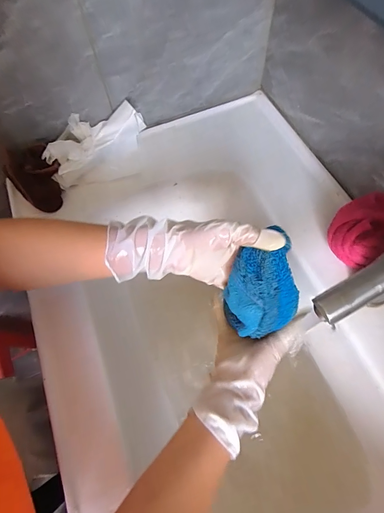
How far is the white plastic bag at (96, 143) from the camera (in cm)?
48.6
